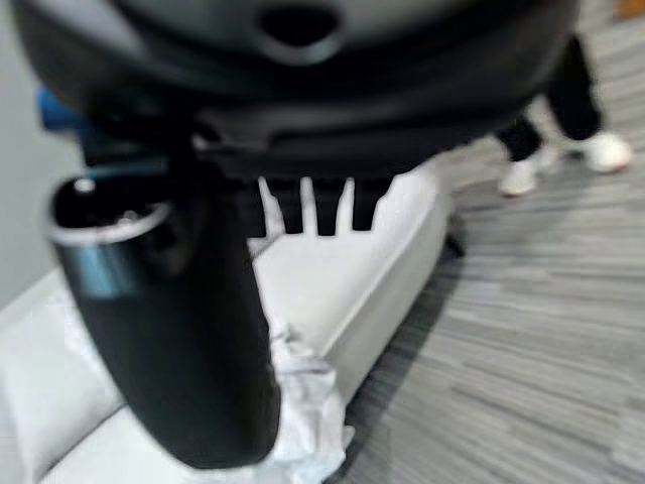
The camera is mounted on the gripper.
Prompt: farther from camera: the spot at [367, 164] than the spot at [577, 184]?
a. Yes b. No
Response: b. No

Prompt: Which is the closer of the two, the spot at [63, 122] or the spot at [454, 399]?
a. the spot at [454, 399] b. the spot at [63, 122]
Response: b. the spot at [63, 122]

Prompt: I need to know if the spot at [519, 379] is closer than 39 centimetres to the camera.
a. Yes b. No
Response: b. No

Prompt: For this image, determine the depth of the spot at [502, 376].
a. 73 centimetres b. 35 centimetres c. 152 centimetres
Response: a. 73 centimetres

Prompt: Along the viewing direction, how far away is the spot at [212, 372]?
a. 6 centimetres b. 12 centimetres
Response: a. 6 centimetres

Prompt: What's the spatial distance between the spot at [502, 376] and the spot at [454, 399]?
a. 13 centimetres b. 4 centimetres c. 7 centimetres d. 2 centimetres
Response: a. 13 centimetres

